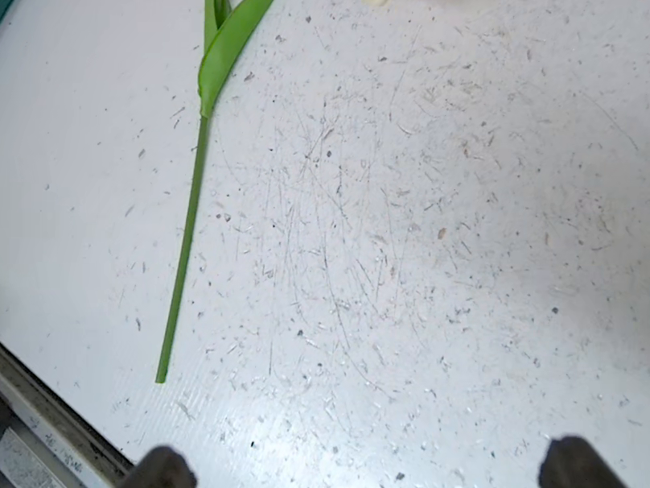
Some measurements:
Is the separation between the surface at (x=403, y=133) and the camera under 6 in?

Nope.

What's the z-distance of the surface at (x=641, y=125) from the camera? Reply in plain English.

Approximately 10.5 in.

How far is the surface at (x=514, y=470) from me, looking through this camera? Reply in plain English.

Somewhere near 10.6 in.

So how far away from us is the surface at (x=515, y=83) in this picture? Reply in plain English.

11.7 in.

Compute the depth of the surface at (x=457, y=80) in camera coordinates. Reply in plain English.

12.2 in, roughly.

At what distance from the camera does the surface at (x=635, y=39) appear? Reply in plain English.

Roughly 10.8 in.

